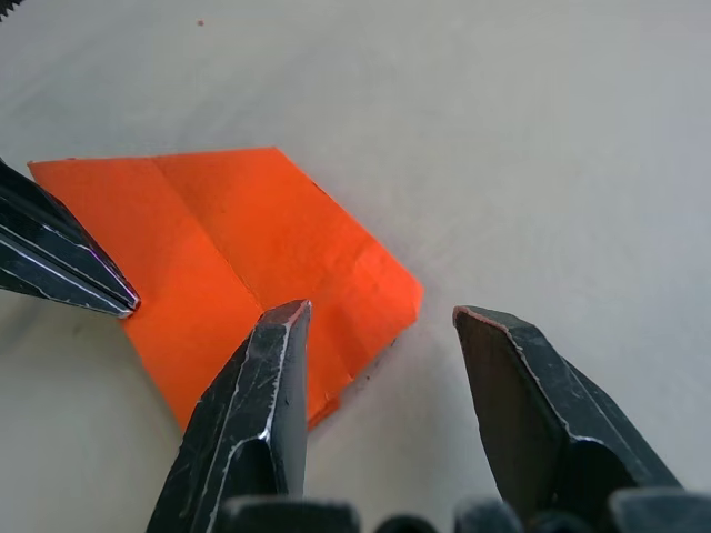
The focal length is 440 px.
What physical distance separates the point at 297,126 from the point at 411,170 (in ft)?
0.183

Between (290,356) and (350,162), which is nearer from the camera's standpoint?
(290,356)

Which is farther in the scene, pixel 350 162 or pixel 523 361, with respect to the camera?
pixel 350 162

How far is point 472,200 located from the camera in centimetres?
14.3

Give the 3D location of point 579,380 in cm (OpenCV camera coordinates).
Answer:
(3.5, 1.8, 6.7)

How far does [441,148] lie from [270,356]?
113mm

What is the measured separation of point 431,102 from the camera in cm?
16.9

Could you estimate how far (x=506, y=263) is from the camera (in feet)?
0.427

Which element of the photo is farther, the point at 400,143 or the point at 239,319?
the point at 400,143

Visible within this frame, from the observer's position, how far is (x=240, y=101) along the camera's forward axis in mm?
198

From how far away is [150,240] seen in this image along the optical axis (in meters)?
0.148

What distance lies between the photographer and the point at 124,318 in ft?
0.430

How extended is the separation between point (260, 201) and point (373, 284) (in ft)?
0.181

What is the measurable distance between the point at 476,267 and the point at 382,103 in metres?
0.083

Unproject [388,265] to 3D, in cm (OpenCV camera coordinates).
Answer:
(1.0, 0.1, 13.3)

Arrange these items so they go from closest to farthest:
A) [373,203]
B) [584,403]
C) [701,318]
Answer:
1. [584,403]
2. [701,318]
3. [373,203]

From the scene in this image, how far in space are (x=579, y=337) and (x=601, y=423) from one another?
0.060 metres

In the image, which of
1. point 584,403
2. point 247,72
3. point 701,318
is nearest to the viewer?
point 584,403

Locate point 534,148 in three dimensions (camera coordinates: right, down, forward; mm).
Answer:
(61, -39, 147)

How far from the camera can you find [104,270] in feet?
0.397

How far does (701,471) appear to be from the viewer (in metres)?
0.096

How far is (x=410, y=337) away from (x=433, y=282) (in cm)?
1.9

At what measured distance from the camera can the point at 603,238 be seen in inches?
5.00
